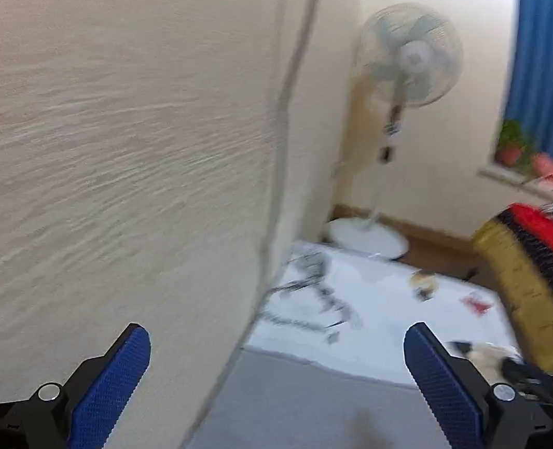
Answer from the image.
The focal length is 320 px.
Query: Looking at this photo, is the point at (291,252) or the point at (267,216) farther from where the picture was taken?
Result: The point at (291,252).
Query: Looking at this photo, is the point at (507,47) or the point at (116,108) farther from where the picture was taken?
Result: The point at (507,47).
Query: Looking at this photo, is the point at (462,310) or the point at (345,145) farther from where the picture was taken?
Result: The point at (345,145).
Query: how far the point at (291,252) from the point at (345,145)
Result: About 104.1 centimeters.
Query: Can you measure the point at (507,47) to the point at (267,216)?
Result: About 162.8 centimeters.
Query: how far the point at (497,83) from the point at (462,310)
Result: About 132.4 centimeters.
